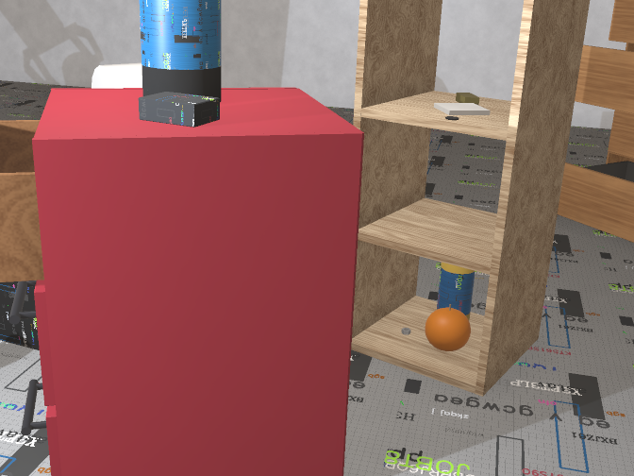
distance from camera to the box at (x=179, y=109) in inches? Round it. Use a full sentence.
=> The distance between the lens and the box at (x=179, y=109) is 29 inches.
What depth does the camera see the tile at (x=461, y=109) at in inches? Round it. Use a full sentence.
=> Judging by eye, the tile at (x=461, y=109) is 42 inches from the camera.
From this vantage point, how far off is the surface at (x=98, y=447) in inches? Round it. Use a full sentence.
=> The camera is separated from the surface at (x=98, y=447) by 31 inches.
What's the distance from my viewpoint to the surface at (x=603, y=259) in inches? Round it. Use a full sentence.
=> The distance between the lens and the surface at (x=603, y=259) is 64 inches.
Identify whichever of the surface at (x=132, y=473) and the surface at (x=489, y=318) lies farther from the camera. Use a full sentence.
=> Of the two, the surface at (x=132, y=473) and the surface at (x=489, y=318), the farther is the surface at (x=489, y=318).
